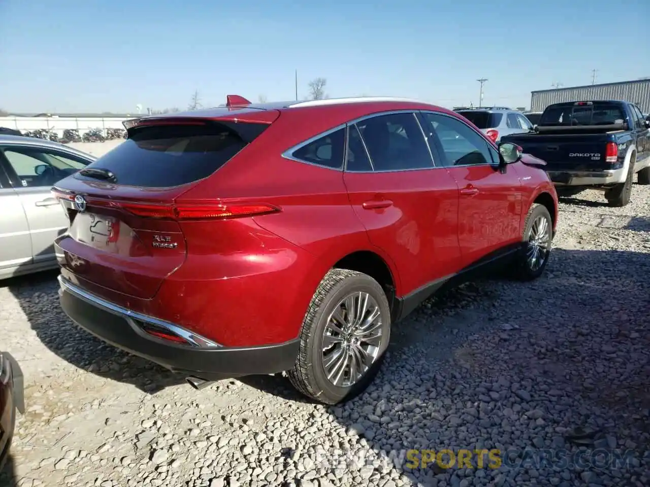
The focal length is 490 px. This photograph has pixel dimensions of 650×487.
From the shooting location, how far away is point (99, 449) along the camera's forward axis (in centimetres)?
263

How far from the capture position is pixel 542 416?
2.86 metres

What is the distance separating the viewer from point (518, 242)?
15.4 ft

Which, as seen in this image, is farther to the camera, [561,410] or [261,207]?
[561,410]

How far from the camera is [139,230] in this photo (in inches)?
96.3

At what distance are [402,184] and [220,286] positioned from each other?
149 centimetres

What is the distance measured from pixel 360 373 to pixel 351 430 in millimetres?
405

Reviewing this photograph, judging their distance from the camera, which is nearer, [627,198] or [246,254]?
[246,254]

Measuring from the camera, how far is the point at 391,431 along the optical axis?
277cm

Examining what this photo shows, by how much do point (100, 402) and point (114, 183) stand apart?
139 cm

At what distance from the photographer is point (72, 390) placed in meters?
3.19

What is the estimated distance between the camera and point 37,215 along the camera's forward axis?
4.86 m

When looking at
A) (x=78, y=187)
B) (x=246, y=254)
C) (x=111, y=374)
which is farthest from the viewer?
(x=111, y=374)

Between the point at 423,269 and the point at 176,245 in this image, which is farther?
the point at 423,269

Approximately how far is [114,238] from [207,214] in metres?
0.65

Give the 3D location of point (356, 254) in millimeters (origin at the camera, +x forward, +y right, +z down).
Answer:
(3006, 196, 71)

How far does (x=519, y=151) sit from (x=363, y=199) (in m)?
2.48

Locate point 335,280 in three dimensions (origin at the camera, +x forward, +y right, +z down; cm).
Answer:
(282, 6, 21)

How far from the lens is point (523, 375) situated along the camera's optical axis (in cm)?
330

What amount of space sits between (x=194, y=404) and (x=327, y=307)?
109 centimetres

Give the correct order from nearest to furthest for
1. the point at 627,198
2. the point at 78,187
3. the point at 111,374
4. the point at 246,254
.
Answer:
the point at 246,254
the point at 78,187
the point at 111,374
the point at 627,198

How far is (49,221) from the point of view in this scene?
4.93m

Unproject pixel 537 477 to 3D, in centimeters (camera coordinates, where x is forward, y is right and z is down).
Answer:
(240, 105, 115)
